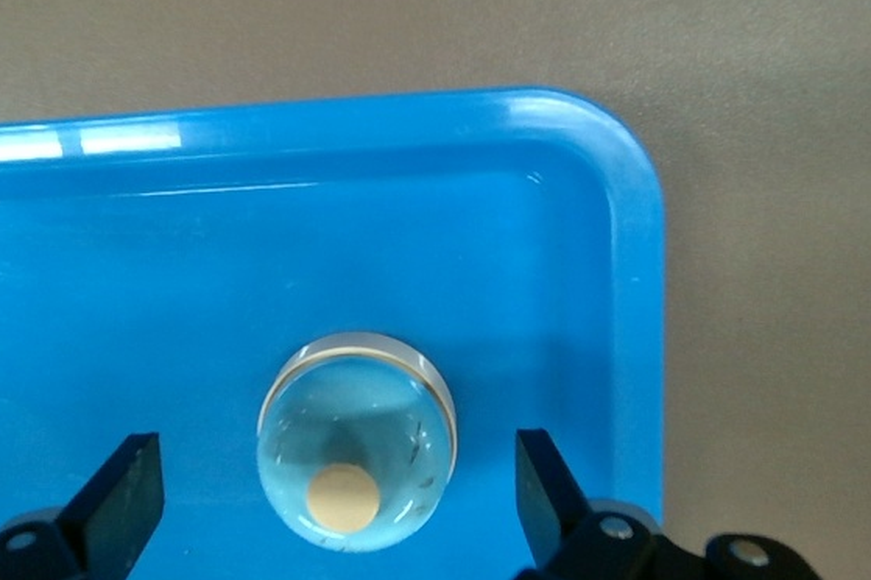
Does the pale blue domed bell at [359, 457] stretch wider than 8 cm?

No

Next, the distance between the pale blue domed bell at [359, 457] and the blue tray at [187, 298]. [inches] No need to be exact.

3 in

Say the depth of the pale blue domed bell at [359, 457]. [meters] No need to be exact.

0.17 m

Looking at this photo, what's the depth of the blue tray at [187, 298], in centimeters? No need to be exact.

20 cm

